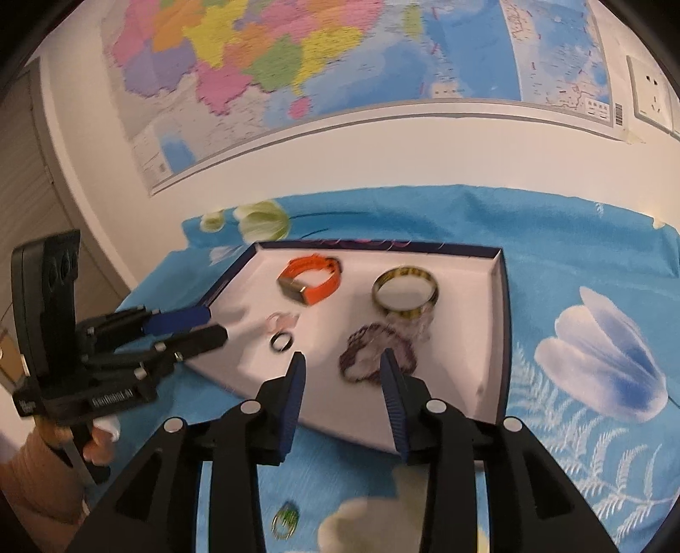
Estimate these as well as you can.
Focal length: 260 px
Prompt: Estimate depth: the spot at pixel (226, 431).
Response: 6.3 cm

Prompt: nearer the camera? the spot at pixel (258, 387) or the spot at pixel (338, 77)
Response: The spot at pixel (258, 387)

Prompt: please estimate depth for the spot at pixel (137, 354)
Response: 11.7 cm

Prompt: I need to know: is the spot at pixel (401, 419) nearer the camera than the spot at pixel (563, 310) is? Yes or no?
Response: Yes

Prompt: camera to the spot at pixel (218, 411) distance pls
Response: 19.2 cm

Prompt: Measure the spot at pixel (218, 411) to the spot at pixel (137, 354), straight line.
Response: 10.1 cm

